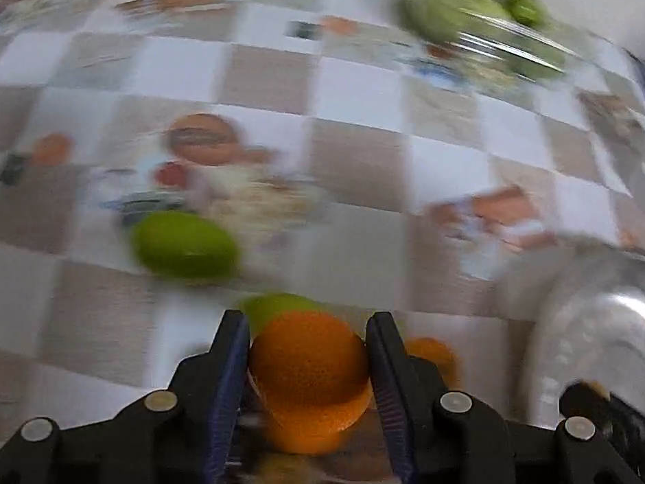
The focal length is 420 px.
farther of the bowl located at (618, 332) and the green fruit located at (185, 243) = bowl
the green fruit located at (185, 243) width estimate (cm) = 3.4
the green fruit located at (185, 243) / the bowl located at (618, 332) distance (cm) = 30.1
the green fruit located at (185, 243) size along longest axis (cm) = 5.7
